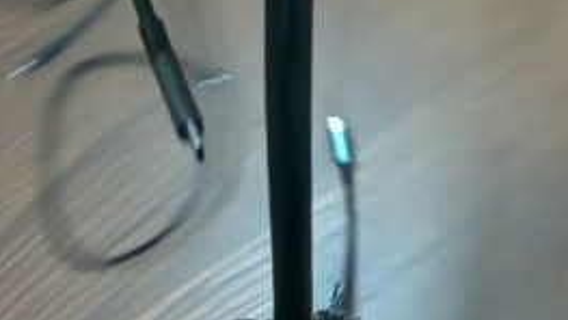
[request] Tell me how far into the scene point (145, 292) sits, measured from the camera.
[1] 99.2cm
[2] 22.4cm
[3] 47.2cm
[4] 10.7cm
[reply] 3
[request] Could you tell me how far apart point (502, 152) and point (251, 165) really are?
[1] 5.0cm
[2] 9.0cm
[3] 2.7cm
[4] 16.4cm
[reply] 4
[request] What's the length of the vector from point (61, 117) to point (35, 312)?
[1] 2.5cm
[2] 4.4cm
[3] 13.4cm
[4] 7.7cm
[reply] 3
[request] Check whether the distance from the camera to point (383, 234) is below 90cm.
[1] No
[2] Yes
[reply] 2
